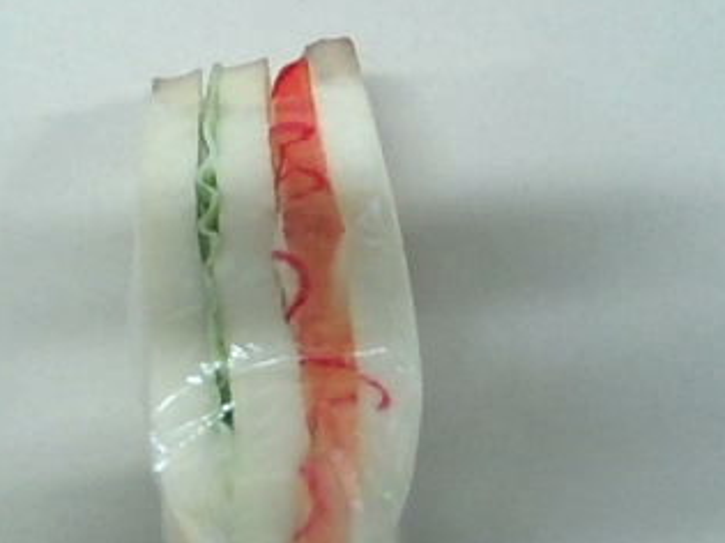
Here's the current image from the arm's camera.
Q1. Which is the far one, the spot at column 657, row 240 or the spot at column 387, row 235?
A1. spot at column 657, row 240

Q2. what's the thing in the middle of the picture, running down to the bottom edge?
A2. it's a sandwich in clear plastic wrap.

Q3. Quick one: depth of the point @ column 647, row 100 (cm)? Just the number.
A3. 25.1

Q4. Camera distance of the spot at column 535, row 187 (cm)? Just the number.
A4. 25.2

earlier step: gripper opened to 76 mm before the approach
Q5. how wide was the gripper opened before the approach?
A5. 76 mm

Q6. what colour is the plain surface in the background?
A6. it's a light grey.

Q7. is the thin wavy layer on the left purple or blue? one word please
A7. green

Q8. How much distance separates the camera from the sandwich @ column 270, row 378 (cm)? Just the number.
A8. 13.3

